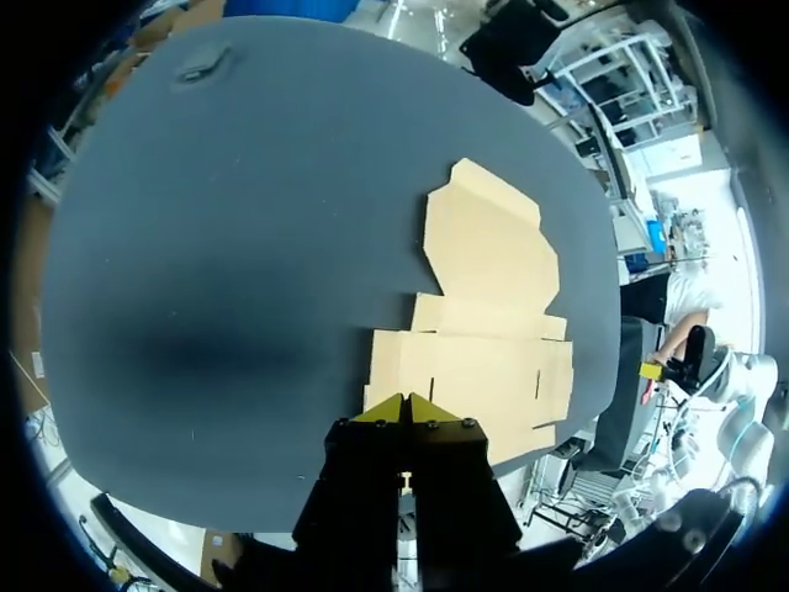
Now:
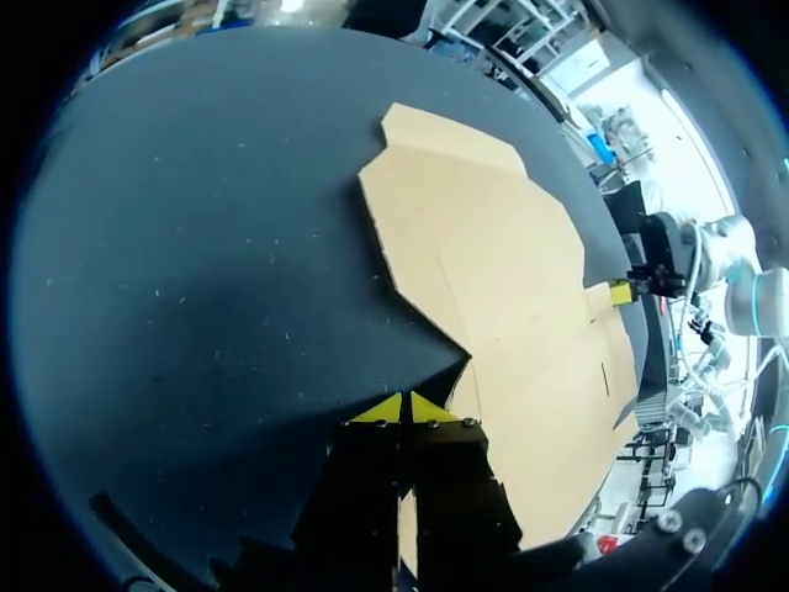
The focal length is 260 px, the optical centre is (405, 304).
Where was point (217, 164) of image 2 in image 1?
[366, 159]
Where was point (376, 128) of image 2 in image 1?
[448, 168]
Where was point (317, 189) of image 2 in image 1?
[409, 194]
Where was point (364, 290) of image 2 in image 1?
[412, 246]
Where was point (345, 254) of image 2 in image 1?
[411, 228]
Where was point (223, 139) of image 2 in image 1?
[371, 145]
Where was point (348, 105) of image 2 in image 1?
[441, 148]
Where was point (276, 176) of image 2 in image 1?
[393, 179]
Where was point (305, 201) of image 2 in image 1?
[402, 197]
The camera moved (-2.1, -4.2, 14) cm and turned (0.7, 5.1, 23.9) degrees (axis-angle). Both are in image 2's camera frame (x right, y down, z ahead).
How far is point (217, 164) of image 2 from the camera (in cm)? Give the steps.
Match in image 1: (366, 159)
Lens distortion: too large to triangulate
Depth ≈ 9.4 cm
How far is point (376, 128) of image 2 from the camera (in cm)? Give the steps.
Match in image 1: (448, 168)
Lens distortion: too large to triangulate
Depth ≈ 15.3 cm
